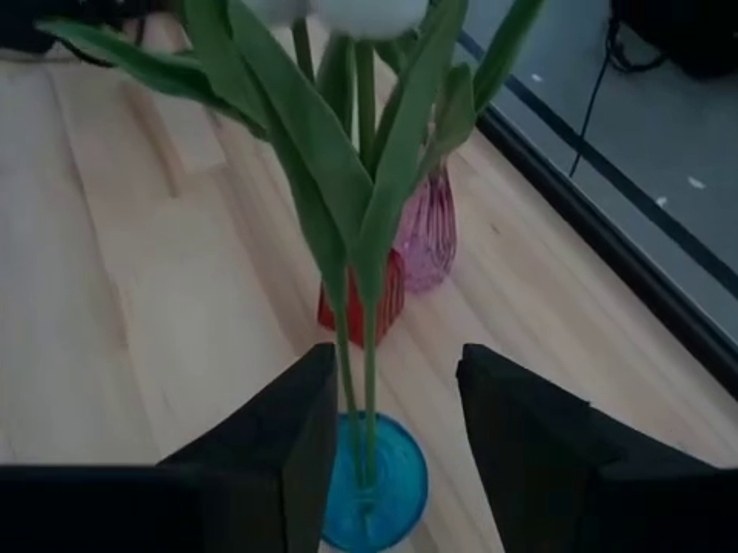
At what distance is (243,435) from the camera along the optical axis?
6.4cm

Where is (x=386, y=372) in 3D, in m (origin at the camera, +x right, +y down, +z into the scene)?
(0.013, 0.071, 0.370)

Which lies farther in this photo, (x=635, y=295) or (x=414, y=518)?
(x=635, y=295)

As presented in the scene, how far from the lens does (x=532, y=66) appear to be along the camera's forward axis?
197.7 cm

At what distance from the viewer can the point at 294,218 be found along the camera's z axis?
448mm

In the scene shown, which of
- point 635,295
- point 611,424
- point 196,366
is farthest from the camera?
point 635,295

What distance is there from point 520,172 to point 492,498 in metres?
0.445

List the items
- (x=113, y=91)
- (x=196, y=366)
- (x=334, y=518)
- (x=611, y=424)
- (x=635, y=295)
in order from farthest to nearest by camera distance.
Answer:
1. (x=113, y=91)
2. (x=635, y=295)
3. (x=196, y=366)
4. (x=334, y=518)
5. (x=611, y=424)

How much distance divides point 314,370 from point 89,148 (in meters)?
0.502

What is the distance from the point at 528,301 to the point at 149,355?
0.975 feet

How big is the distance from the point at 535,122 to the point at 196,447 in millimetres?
1919

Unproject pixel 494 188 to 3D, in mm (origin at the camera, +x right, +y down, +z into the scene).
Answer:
(119, -84, 481)

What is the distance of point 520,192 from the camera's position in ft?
1.568

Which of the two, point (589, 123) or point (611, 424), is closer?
point (611, 424)

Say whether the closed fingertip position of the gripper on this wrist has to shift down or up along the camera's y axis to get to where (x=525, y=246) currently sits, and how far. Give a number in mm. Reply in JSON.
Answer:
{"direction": "up", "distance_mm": 45}

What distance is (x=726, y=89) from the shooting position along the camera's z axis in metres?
1.927

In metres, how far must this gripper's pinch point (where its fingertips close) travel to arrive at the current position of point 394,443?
0.195

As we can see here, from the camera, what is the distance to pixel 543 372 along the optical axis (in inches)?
14.77

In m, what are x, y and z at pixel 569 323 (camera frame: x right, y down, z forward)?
(0.159, 0.037, 0.400)

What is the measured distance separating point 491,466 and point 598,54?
234.4cm

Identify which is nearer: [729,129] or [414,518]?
[414,518]

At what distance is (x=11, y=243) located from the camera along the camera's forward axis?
1.376 feet

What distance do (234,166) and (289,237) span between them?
104 mm

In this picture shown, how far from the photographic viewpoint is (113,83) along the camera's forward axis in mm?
546

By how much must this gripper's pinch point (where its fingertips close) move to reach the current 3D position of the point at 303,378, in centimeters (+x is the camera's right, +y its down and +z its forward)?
(-1.9, -0.2, -2.5)

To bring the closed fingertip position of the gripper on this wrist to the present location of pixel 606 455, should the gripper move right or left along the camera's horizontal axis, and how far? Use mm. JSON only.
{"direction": "right", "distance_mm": 21}

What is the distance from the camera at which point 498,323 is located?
0.397 meters
